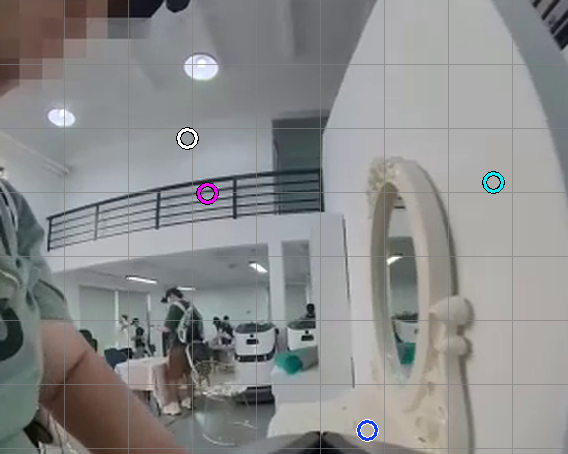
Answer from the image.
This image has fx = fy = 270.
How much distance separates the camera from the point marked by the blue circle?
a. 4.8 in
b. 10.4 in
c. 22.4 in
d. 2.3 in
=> c
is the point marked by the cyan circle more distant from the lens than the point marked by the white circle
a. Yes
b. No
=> b
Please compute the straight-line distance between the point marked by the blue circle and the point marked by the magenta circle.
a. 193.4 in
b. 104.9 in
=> a
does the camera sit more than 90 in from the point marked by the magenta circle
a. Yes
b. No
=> a
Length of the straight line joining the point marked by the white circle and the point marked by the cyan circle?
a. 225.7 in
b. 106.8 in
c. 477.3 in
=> a
